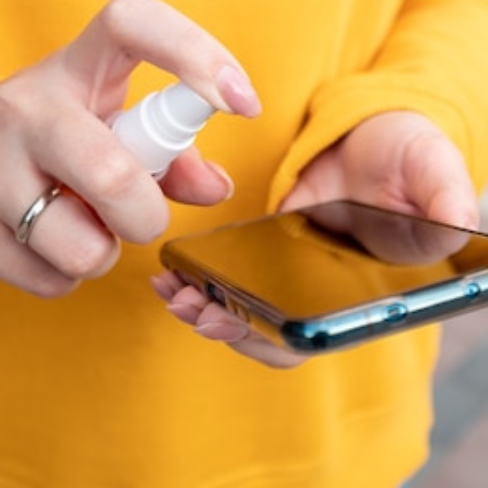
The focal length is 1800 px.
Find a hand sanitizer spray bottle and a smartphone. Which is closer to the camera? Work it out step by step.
Hand sanitizer spray bottle: at (162, 126), depth ≈ 46.7 cm
Smartphone: at (351, 273), depth ≈ 52.8 cm
Depths: 46.7 < 52.8
Answer: hand sanitizer spray bottle
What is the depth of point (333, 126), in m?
0.554
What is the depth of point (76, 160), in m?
0.444
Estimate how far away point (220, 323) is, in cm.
50.0
